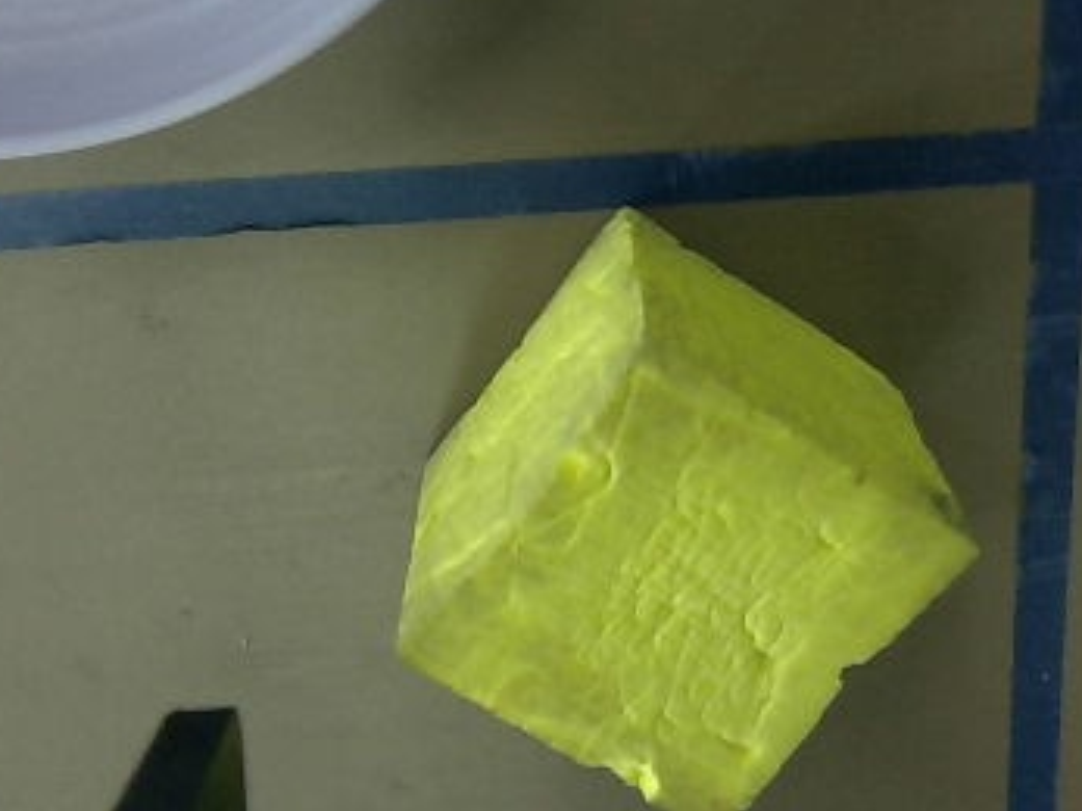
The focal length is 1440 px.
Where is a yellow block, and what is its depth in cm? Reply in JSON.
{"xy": [678, 559], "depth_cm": 20.1}
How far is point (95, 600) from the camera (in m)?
0.270
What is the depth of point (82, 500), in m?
0.263
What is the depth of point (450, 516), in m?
0.225
